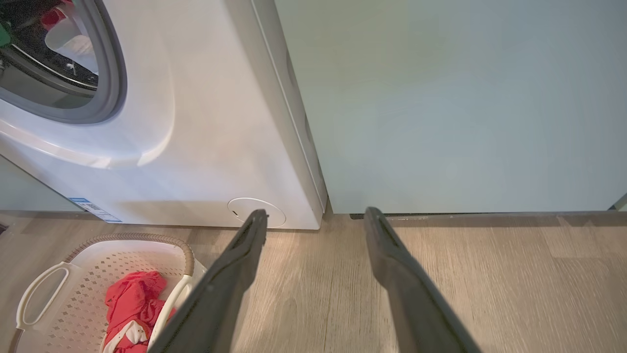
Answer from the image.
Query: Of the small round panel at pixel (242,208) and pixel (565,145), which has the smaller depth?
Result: pixel (565,145)
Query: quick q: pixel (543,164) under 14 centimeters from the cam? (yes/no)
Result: No
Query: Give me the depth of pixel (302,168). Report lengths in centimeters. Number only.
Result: 35.0
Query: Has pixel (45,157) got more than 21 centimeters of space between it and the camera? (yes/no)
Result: Yes
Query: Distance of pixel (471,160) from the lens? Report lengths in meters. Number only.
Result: 0.283
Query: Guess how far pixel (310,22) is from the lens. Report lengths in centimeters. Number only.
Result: 19.0
